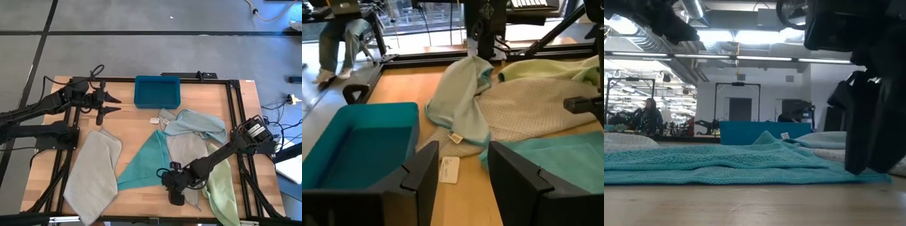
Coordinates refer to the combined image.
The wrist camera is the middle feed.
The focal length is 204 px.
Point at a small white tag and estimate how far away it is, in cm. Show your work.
Pixel: (449, 169)
Opposite edges: (447, 182), (450, 156)
Size in pixels = sqrt((450 - 447)**2 + (182 - 156)**2) = 26 px
Actual size ~ 5.2 cm
Depth = focal length * actual size / size in pixels = 204 * 5.2 / 26 = 40.8 cm
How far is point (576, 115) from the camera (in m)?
0.46
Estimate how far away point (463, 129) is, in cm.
44.1
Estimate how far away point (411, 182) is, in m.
0.06
